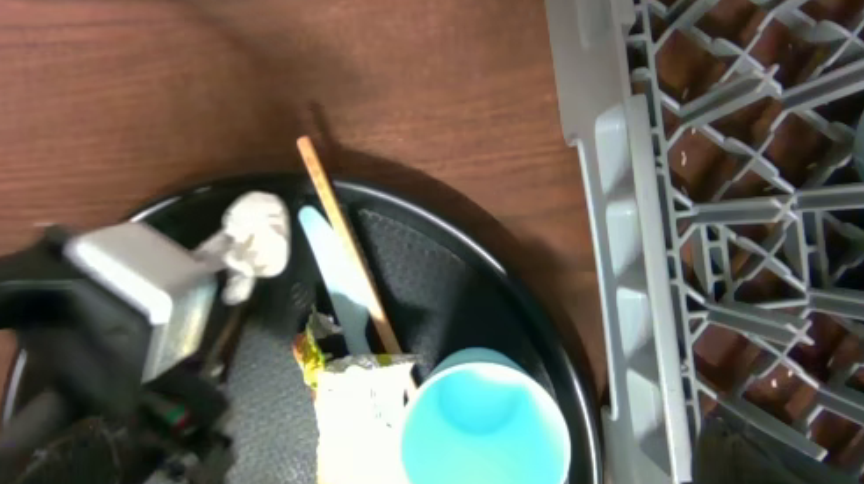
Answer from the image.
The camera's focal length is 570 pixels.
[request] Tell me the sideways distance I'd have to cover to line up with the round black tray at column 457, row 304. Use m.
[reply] 0.029 to the right
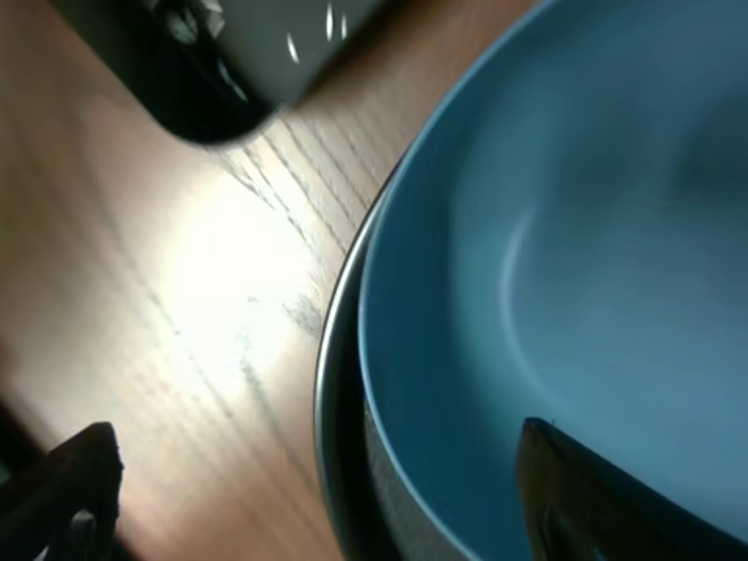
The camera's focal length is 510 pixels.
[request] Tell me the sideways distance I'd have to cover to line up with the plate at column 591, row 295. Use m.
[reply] 0.093 to the right
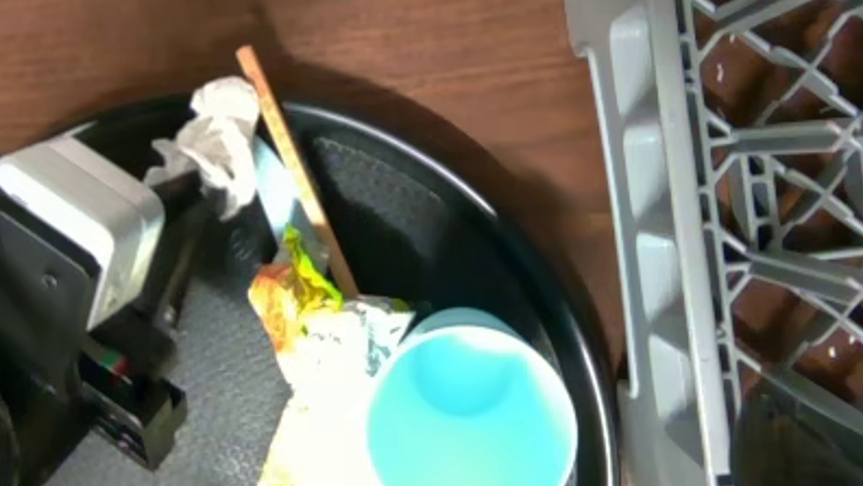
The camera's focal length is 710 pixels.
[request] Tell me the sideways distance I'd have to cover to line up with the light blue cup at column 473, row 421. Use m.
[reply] 0.044 to the right
